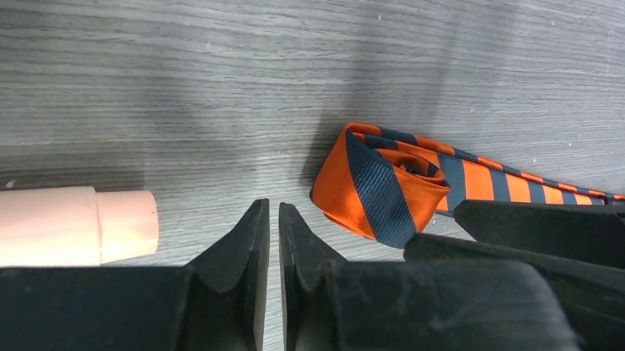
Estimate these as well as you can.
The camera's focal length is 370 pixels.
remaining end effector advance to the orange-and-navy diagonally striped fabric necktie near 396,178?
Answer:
1.6 centimeters
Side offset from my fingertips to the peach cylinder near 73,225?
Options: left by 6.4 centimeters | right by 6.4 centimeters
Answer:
left by 6.4 centimeters
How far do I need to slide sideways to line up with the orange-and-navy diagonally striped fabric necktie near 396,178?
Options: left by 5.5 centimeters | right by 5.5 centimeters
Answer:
right by 5.5 centimeters
